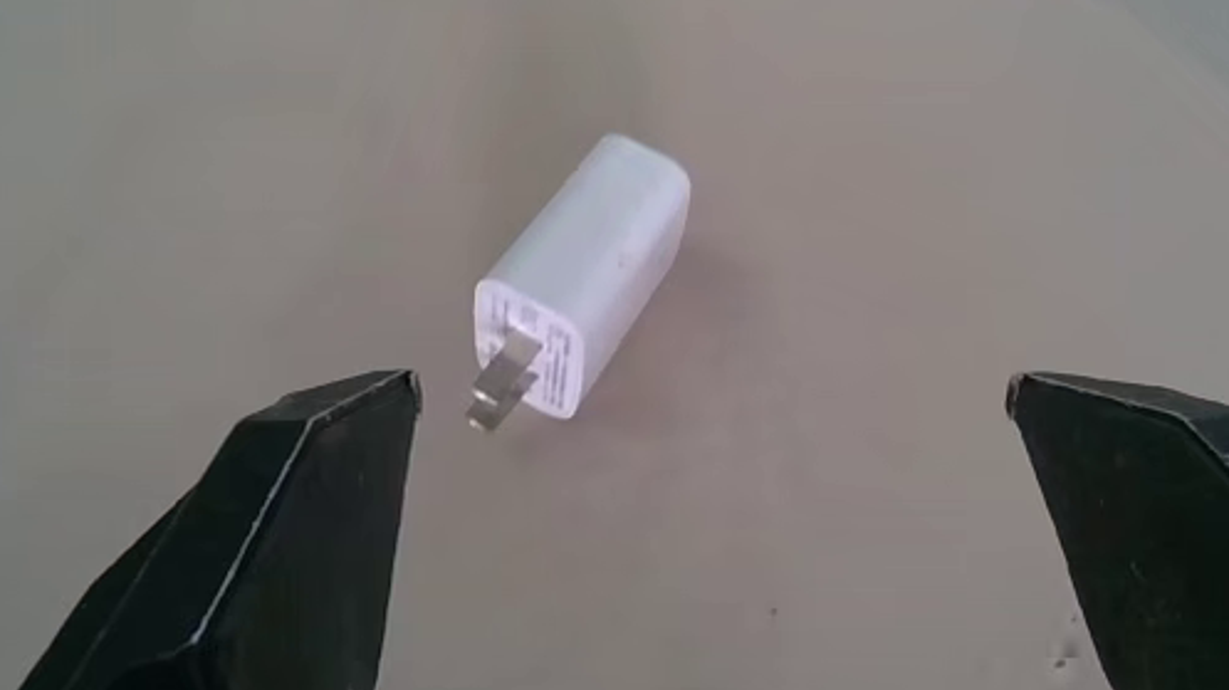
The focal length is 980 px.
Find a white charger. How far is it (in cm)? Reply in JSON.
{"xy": [577, 278], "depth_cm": 19.0}
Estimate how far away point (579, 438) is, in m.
0.213
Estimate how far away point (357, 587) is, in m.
0.082
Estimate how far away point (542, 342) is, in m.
0.192
